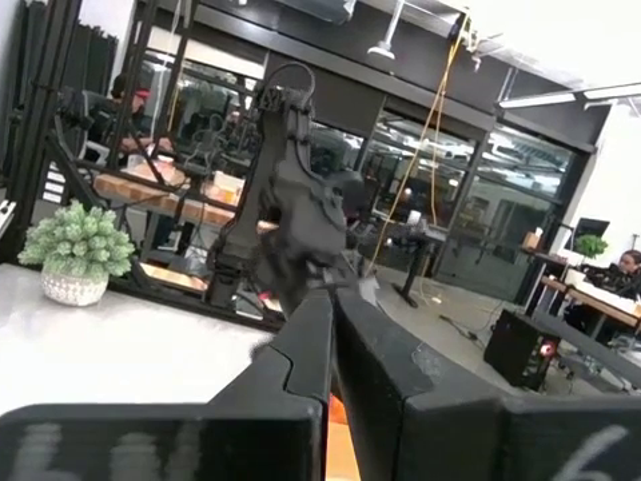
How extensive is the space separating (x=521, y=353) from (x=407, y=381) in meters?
3.554

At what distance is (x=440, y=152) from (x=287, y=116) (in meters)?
4.028

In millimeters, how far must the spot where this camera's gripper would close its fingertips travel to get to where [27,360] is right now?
507

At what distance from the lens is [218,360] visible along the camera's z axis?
621 mm

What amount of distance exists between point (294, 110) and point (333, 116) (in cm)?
356.5

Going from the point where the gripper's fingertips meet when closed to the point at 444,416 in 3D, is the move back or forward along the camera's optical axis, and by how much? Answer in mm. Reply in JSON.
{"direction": "back", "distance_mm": 58}

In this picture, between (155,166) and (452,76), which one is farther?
(452,76)

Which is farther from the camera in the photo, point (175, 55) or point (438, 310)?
point (438, 310)

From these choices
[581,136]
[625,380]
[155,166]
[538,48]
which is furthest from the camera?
[581,136]

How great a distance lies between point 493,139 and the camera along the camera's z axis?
447.6 cm

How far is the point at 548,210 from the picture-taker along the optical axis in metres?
4.803

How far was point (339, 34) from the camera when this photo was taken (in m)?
3.838

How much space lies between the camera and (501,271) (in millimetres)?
4845

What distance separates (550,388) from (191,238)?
2955 mm

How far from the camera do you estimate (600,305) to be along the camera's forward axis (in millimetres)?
3079

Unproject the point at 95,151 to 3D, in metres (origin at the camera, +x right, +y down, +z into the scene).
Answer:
(-1.165, -0.460, 2.191)

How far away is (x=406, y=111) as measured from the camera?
4.156m

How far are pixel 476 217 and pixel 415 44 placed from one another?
180.6 cm

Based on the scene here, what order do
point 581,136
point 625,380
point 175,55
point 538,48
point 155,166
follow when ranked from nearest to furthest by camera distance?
point 155,166 → point 625,380 → point 175,55 → point 538,48 → point 581,136

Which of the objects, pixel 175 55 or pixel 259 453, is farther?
pixel 175 55

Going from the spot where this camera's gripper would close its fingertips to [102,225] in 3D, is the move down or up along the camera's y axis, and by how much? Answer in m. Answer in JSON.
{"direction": "up", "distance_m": 0.040}

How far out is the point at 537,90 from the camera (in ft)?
14.536

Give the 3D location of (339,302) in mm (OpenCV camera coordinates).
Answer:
(4, 14, 99)

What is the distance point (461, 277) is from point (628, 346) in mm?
1723

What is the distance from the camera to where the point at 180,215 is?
5.048 feet

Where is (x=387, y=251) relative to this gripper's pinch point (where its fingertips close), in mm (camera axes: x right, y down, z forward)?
(639, 90, 4181)

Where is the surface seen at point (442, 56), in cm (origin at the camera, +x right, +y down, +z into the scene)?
(113.6, -171.8, 413.9)
